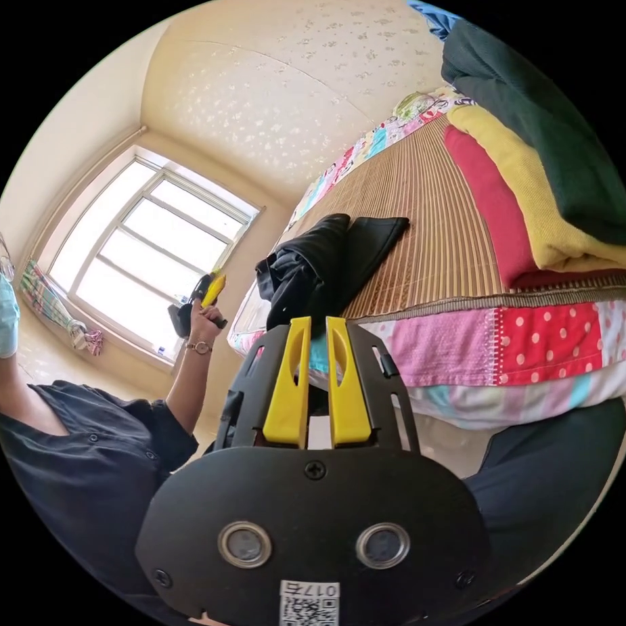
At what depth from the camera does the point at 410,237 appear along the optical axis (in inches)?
11.59

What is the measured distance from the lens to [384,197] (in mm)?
440

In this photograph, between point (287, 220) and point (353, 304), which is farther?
point (287, 220)

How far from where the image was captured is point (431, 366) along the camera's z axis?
18.6 cm

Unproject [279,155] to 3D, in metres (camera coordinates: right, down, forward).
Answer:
(-0.340, -1.652, 1.596)

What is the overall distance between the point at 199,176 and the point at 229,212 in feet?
1.980

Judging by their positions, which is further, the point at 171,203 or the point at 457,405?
the point at 171,203

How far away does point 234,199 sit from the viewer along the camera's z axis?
1.960 m

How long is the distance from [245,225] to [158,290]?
48.00 inches

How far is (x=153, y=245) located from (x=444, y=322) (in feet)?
7.903

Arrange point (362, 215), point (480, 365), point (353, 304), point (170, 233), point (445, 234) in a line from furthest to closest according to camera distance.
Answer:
point (170, 233) > point (362, 215) > point (353, 304) > point (445, 234) > point (480, 365)

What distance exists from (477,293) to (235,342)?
1.128 meters

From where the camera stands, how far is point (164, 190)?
1.637 meters

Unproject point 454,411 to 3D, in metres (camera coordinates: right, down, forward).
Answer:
(0.178, 0.120, 0.179)

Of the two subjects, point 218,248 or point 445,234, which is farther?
point 218,248

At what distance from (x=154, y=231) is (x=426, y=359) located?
2517mm

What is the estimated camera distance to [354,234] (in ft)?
1.415

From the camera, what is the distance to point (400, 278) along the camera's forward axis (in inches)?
10.54

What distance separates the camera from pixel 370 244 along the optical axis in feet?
1.173

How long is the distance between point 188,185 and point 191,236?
725 mm

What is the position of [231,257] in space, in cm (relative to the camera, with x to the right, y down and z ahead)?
(-85.3, -58.8, 185.2)

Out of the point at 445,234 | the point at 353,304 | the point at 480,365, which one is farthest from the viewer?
the point at 353,304

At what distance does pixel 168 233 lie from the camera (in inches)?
64.96
